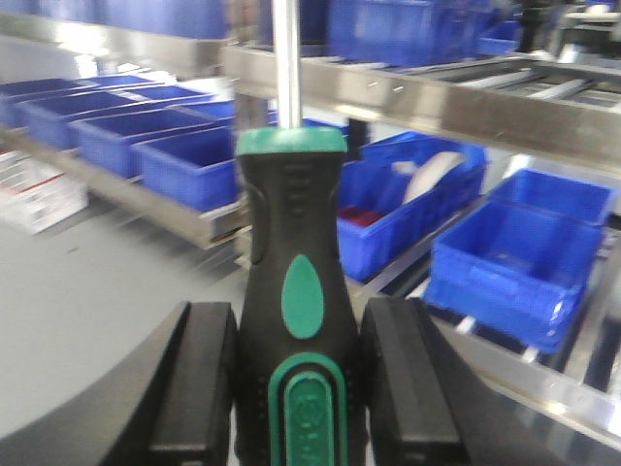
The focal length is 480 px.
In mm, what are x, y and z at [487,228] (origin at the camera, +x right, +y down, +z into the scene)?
(564, 48, 1451)

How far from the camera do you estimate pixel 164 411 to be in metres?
0.084

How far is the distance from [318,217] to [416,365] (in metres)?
0.039

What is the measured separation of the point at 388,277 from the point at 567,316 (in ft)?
1.377

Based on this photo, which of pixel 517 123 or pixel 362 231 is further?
pixel 362 231

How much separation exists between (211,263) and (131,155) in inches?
20.58

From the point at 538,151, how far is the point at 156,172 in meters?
1.242

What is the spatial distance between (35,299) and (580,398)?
68.22 inches

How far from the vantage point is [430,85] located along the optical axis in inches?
34.12

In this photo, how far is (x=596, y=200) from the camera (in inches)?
62.90

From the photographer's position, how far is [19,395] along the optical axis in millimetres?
1396

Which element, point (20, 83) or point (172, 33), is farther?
point (20, 83)

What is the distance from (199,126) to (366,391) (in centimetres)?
194.1

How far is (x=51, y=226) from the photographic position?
87.59 inches

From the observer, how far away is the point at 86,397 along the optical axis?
8.1 centimetres

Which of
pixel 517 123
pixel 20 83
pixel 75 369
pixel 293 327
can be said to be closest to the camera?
pixel 293 327

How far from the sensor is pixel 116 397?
3.11 inches

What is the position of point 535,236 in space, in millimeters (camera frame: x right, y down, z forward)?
(673, 68, 1385)

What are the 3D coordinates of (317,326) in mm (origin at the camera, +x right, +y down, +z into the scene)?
(4, 26, 108)

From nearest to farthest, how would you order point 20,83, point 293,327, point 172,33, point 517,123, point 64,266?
point 293,327
point 517,123
point 172,33
point 64,266
point 20,83

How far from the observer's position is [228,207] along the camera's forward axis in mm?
1599

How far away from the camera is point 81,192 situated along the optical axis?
233.0 cm

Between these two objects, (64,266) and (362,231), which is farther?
(64,266)
